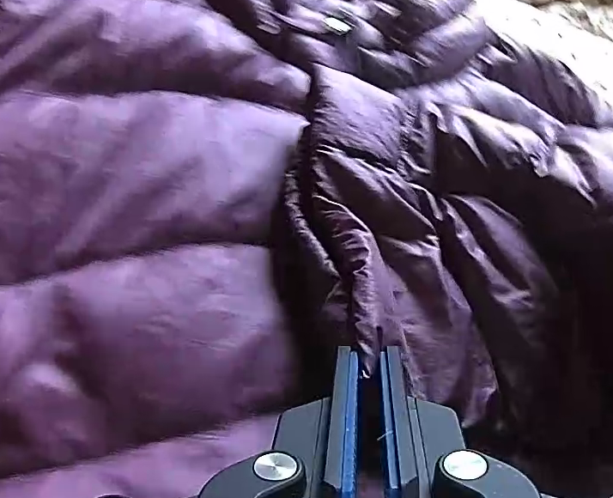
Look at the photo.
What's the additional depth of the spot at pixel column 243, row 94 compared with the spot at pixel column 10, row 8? 42 mm
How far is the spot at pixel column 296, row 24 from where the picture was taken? 215 mm
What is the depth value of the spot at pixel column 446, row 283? 140 mm
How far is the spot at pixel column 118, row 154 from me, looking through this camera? 156 mm
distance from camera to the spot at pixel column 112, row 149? 156 mm
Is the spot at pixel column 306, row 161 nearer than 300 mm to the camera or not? yes
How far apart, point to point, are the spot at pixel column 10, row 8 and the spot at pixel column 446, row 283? 172 mm
